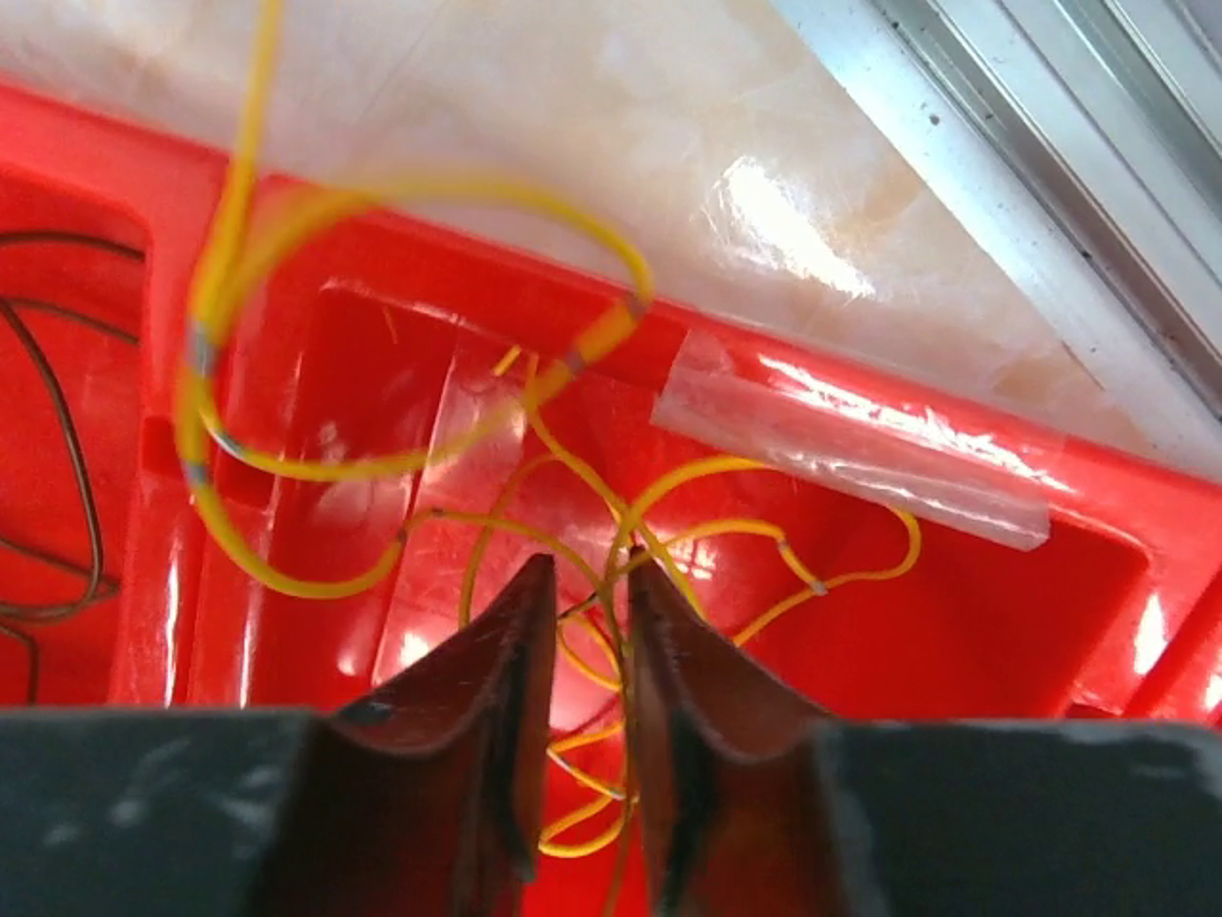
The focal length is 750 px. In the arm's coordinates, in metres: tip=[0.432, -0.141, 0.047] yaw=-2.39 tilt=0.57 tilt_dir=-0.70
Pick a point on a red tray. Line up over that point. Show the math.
Red tray: at (957, 621)
Where the gripper would land: (601, 520)
Offset right in the picture ≈ 0.062 m
Offset up in the picture ≈ 0.005 m (measured parallel to the ground, though from here the point appears below the landing spot)
Picture right, in the arm's axes = (cos(yaw), sin(yaw)) = (cos(-2.39), sin(-2.39)) = (-0.731, -0.683)
Picture up, in the arm's axes = (-sin(yaw), cos(yaw)) = (0.683, -0.731)
Move = offset right × picture right + offset up × picture up = 0.062 × (-0.731, -0.683) + 0.005 × (0.683, -0.731) = (-0.042, -0.046) m
Goal = tip + move = (0.432, -0.141) + (-0.042, -0.046) = (0.390, -0.187) m
Distance to move = √((-0.042)² + (-0.046)²) = 0.062 m
Lined up already (within 0.02 m)? 0.062 ≥ 0.02, so no
